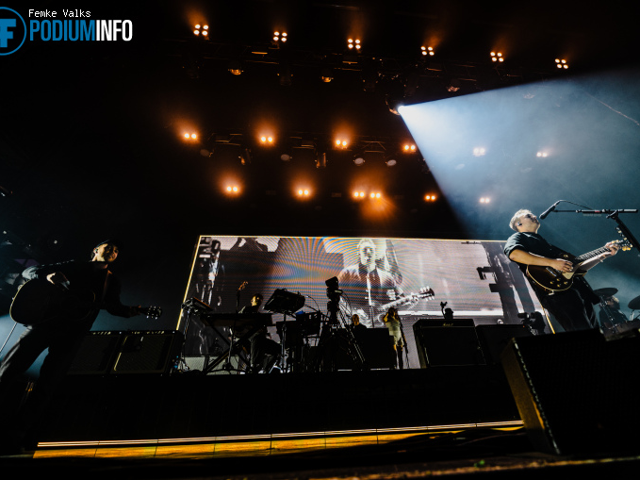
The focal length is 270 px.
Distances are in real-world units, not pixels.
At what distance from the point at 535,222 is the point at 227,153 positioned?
236 inches

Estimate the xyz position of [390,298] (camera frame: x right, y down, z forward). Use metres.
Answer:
(1.72, 1.43, 6.61)

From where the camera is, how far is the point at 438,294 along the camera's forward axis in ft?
21.9

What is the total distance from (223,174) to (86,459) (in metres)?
6.47

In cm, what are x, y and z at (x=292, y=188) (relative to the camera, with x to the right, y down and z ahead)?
(-73, -138, 733)

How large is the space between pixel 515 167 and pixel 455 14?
4.19 meters

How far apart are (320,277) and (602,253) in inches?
204

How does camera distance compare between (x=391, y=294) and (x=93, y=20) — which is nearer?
(x=93, y=20)

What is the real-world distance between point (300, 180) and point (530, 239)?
525cm

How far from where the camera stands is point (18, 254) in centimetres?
570

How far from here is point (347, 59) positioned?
184 inches

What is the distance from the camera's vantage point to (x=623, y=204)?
576cm

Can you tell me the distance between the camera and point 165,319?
679cm

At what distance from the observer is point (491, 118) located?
18.9 feet

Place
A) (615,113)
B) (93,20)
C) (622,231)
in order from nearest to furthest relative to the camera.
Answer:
1. (622,231)
2. (93,20)
3. (615,113)

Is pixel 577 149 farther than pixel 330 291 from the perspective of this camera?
Yes

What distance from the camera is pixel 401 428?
229cm

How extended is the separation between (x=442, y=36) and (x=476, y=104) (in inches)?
67.8

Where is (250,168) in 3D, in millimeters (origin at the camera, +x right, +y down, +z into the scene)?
(-1712, -1760, 6798)

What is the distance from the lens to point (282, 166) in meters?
6.74

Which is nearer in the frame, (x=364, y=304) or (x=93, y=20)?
(x=93, y=20)

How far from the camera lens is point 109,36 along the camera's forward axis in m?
4.34

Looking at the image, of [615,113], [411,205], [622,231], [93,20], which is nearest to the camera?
[622,231]
